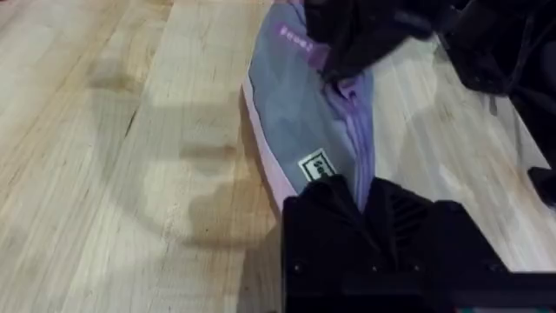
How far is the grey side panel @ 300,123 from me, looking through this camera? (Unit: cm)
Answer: Roughly 21.1 centimeters from the viewpoint.
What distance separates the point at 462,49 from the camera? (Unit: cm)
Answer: Estimated at 45.3 centimeters.
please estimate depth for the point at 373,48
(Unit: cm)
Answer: Close to 14.7 centimeters.
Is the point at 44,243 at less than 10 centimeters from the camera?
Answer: no
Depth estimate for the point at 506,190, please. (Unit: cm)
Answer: Close to 32.3 centimeters.
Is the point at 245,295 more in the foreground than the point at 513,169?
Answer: yes
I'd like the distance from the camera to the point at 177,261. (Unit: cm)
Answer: Close to 21.2 centimeters.
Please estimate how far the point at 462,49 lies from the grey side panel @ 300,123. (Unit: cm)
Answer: Just about 37.3 centimeters.
